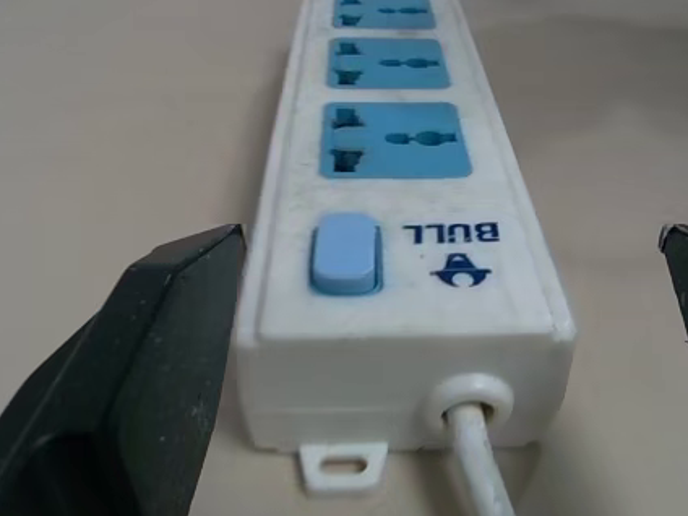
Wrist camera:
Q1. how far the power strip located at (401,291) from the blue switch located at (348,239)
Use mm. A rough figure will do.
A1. 14 mm

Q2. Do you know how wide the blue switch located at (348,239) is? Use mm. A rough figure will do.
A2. 12 mm

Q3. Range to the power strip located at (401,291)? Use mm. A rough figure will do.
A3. 110 mm

